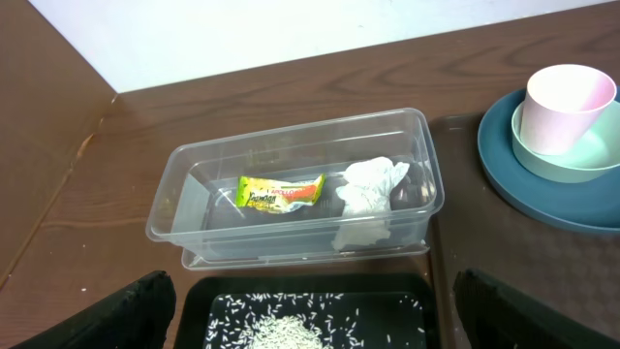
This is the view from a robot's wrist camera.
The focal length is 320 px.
1. What's the fingertip-to-target distance if the target is the dark blue plate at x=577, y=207? No need to be exact.
~38 cm.
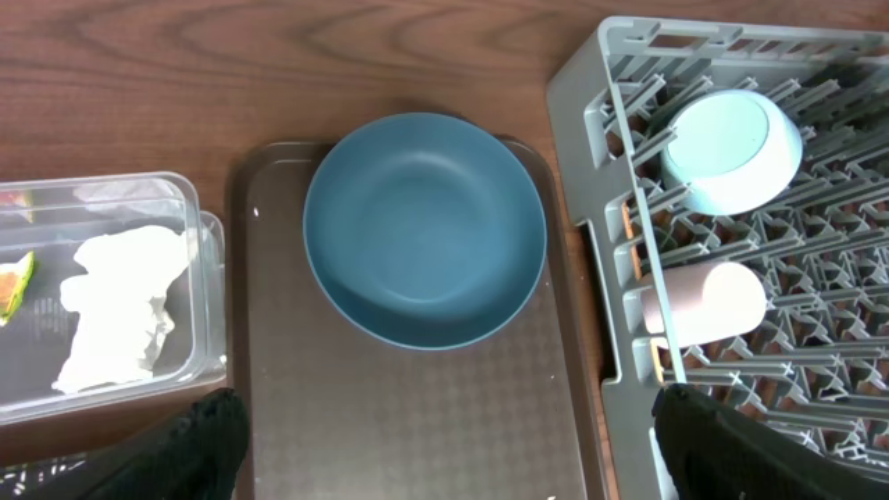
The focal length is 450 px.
2. What's the fingertip-to-target distance if the target is the dark blue plate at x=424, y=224? No need to be exact.
~33 cm.
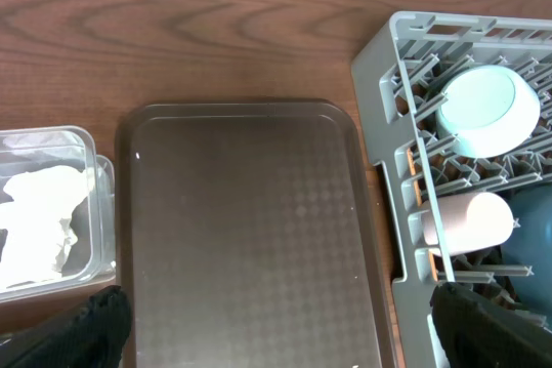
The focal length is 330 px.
3. What's the fingertip-to-target distance if the target is the white tissue at x=47, y=192? No need to be exact.
~33 cm.
